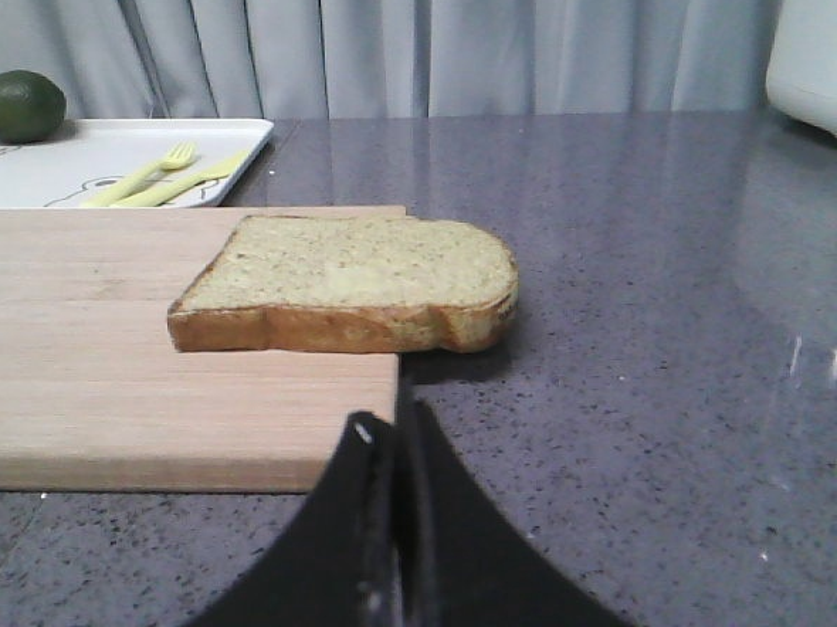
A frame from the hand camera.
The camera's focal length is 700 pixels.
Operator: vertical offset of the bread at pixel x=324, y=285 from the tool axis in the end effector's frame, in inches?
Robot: The gripper's vertical error to the bread at pixel x=324, y=285, expressed in its own frame, is 1.5 in down.
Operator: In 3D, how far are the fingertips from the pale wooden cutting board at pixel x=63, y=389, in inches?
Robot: Around 7.5 in to the pale wooden cutting board at pixel x=63, y=389.
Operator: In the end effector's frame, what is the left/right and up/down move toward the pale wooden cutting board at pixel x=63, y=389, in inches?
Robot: Aligning the claw with the pale wooden cutting board at pixel x=63, y=389 in the gripper's frame takes 4.8 in to the left and 2.5 in down.
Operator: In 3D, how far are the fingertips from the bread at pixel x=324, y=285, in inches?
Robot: Around 7.2 in to the bread at pixel x=324, y=285.
